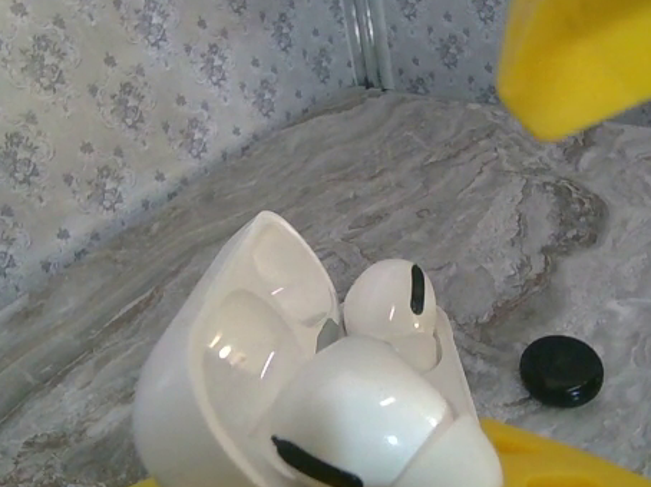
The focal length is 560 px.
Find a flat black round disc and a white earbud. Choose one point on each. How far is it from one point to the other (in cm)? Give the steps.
Flat black round disc: at (561, 370), depth: about 33.7 cm
White earbud: at (356, 424), depth: about 5.3 cm
Offset in the image plane: about 12.6 cm
Depth offset = 33.7 - 5.3 = 28.4 cm
Distance = sqrt(offset in the image plane^2 + depth offset^2) = sqrt(12.6^2 + 28.4^2) = 31.1 cm
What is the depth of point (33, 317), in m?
0.47
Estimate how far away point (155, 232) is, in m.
0.55
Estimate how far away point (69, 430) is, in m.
0.36
